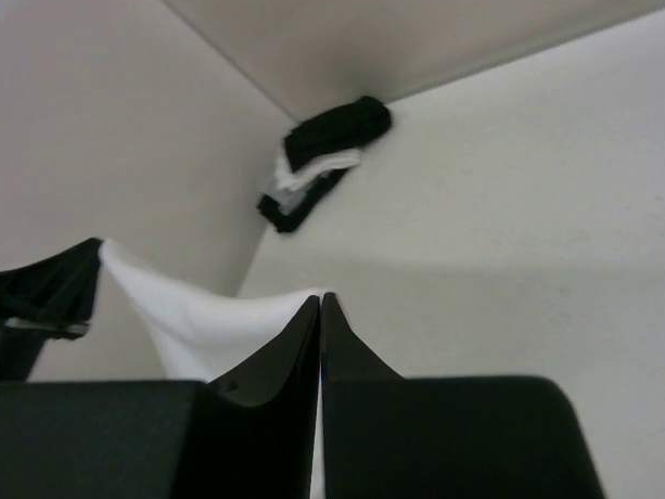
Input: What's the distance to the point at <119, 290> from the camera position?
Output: 30.7 in
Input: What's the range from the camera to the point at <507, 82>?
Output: 24.6 in
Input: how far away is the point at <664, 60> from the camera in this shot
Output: 18.5 in
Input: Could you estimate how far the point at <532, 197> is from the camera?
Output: 19.8 in
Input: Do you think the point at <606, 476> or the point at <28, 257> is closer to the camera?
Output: The point at <606, 476>
